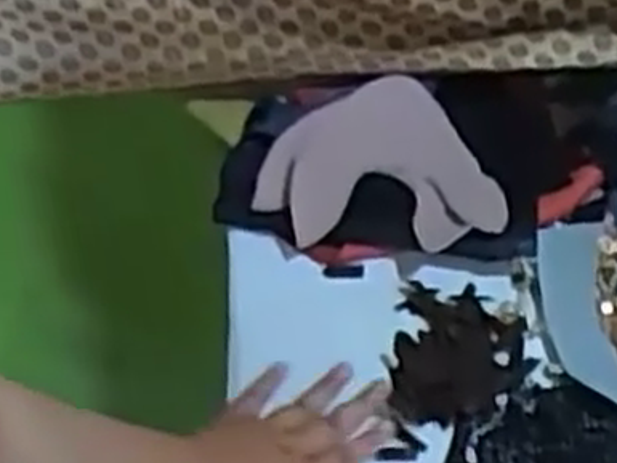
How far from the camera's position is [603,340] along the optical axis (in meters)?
0.891

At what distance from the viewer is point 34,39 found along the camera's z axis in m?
1.082

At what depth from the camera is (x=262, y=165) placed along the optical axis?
94.7 cm

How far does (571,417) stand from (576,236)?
0.576ft

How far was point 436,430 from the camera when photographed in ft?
2.760

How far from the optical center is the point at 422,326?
89.4cm

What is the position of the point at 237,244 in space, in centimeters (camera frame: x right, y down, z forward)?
(-5.5, 1.0, 95.8)

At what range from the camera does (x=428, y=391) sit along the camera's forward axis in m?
0.849

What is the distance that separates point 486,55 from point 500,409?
333 millimetres

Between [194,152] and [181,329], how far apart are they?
25.5cm

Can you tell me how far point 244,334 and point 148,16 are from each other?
0.979 feet

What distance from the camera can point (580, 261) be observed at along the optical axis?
933mm

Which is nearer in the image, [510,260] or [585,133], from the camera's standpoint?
[510,260]

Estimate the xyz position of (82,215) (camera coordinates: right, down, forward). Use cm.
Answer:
(-21.4, -1.5, 117.0)

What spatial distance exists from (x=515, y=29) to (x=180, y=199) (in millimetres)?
344

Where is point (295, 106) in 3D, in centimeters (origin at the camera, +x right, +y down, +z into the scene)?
(-1.0, -10.2, 100.3)

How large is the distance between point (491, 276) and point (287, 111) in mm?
215

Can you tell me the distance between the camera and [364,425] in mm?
813

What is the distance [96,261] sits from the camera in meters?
1.214
